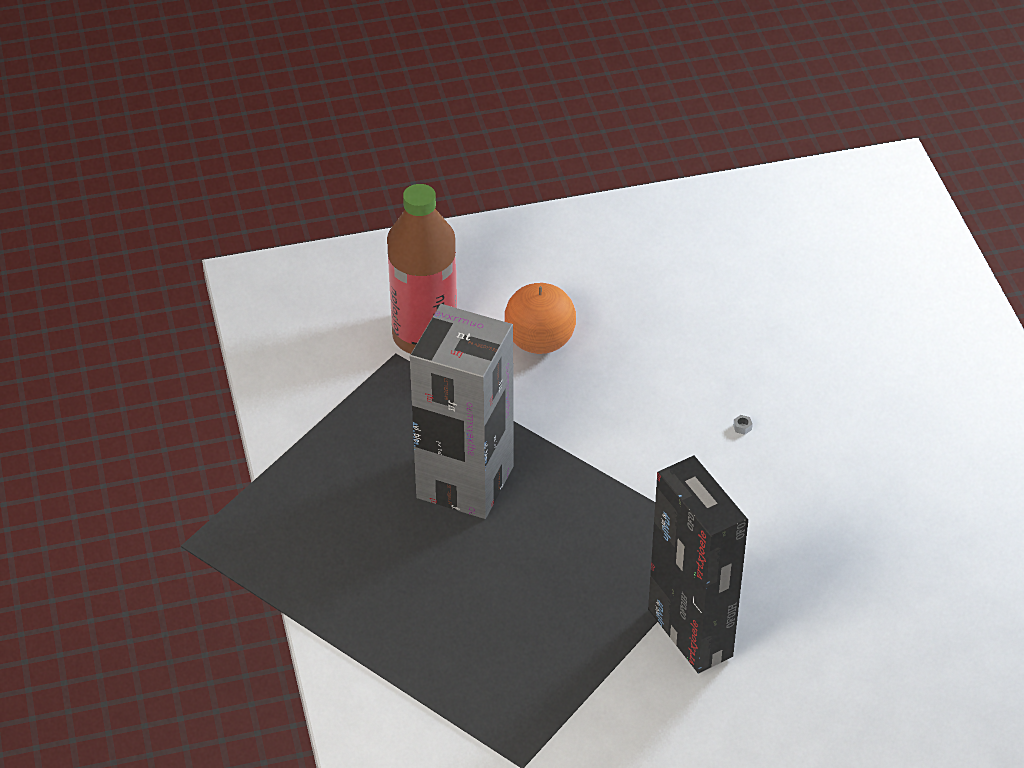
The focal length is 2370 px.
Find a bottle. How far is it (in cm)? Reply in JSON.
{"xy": [419, 266], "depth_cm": 222.1}
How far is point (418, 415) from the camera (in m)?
2.098
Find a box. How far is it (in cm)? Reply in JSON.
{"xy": [696, 563], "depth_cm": 195.9}
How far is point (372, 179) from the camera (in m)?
3.591
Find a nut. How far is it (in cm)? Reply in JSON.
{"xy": [745, 421], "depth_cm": 224.6}
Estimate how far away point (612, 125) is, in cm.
367.4
